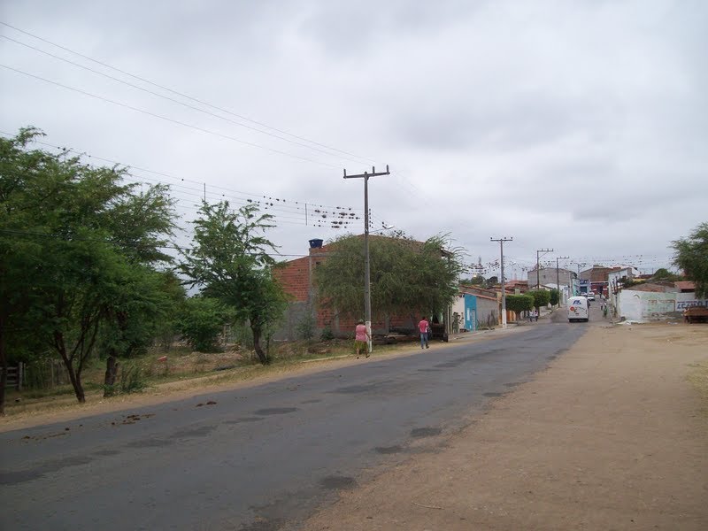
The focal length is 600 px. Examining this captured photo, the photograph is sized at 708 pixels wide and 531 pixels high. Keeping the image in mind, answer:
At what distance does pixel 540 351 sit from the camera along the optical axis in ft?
89.4

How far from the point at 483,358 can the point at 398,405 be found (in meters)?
12.4

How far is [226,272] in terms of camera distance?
27.7 m

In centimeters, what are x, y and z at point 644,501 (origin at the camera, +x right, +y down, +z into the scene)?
(293, 238, 604)

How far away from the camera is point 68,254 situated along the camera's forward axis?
663 inches

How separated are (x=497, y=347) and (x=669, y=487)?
25.0 m

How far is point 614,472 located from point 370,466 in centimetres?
293

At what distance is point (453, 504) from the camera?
6.02m

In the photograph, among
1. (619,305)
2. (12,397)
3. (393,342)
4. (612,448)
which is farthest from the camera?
(619,305)

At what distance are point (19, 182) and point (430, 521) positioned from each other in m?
17.5

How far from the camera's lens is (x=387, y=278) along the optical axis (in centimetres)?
3969

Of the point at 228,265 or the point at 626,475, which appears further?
the point at 228,265

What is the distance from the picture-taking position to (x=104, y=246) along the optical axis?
17.5 meters

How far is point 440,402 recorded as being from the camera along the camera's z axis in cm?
1284

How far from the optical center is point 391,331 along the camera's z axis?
47.0 m

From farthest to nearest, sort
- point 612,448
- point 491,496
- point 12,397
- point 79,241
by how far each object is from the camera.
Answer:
point 12,397 > point 79,241 > point 612,448 > point 491,496

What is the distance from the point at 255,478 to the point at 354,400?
6.39 m

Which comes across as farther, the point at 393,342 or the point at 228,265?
the point at 393,342

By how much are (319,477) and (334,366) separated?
55.0ft

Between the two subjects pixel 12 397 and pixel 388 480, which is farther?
pixel 12 397

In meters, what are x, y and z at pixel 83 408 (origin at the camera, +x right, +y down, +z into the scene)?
(-6.68, 3.53, 14.80)

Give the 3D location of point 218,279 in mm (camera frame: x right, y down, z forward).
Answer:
(-6322, 638, 27875)

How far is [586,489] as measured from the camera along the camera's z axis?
6.45m
